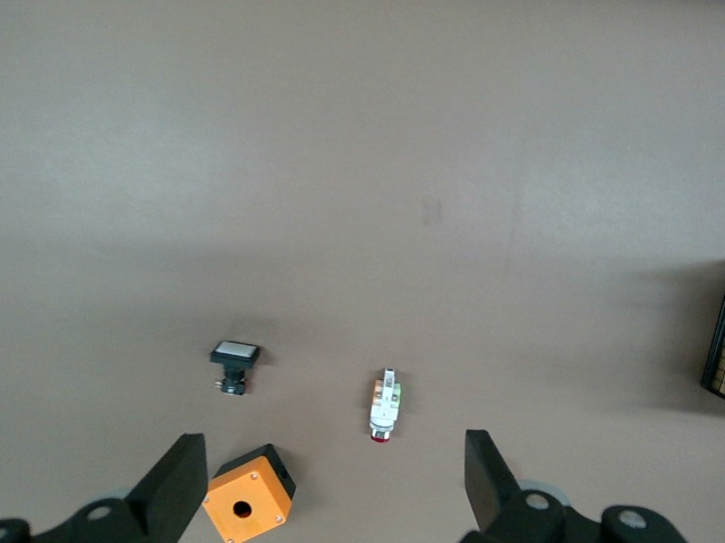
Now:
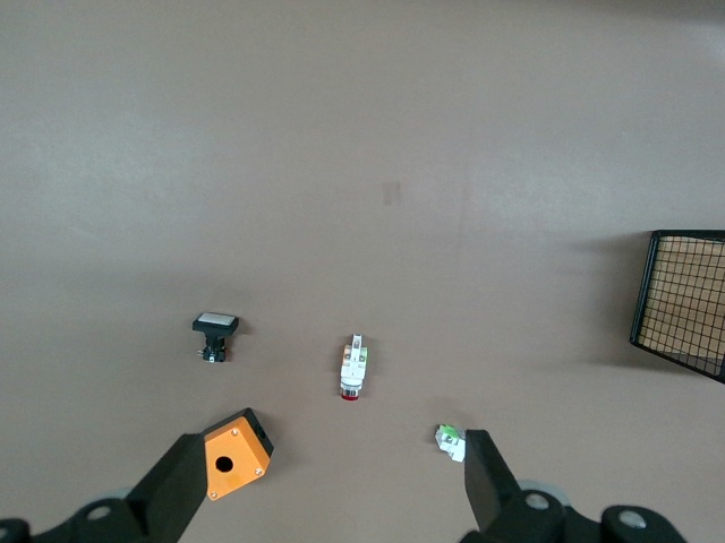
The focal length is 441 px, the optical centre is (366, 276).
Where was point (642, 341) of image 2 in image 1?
[718, 385]
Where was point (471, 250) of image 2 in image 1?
[520, 278]
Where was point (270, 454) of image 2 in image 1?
[291, 495]
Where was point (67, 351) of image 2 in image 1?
[78, 377]
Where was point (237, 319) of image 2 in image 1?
[258, 349]
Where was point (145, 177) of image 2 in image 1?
[161, 192]
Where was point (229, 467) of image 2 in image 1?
[247, 513]
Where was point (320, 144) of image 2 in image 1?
[352, 157]
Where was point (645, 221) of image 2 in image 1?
[723, 248]
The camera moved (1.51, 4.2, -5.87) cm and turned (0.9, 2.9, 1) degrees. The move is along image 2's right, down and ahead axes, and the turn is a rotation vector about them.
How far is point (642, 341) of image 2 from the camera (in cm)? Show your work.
Same point in image 1: (718, 385)
Lens distortion: small
Without the rotation = (718, 385) rotated by (-0.9, -2.9, -1) degrees = (686, 382)
Shift in x = 686 - 642 = 44 px
Pixels from centre = 686 - 366 = 320 px
Depth = (focal length * move right - pixels from centre * move ahead) / shift = (441 * 1.51 - 320 * (-5.87)) / 44 = (665.91 - (-1878.4)) / 44 = 2544.31 / 44 = 57.8 cm
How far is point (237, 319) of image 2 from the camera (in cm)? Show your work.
Same point in image 1: (258, 349)
Lens distortion: small
Without the rotation = (258, 349) rotated by (-0.9, -2.9, -1) degrees = (235, 359)
Shift in y = 359 - 319 = 40 px
Pixels from centre = 359 - 276 = 83 px
Depth = (focal length * move down - pixels from centre * move ahead) / shift = (441 * 4.2 - 83 * (-5.87)) / 40 = (1852.2 - (-487.21)) / 40 = 2339.41 / 40 = 58.5 cm
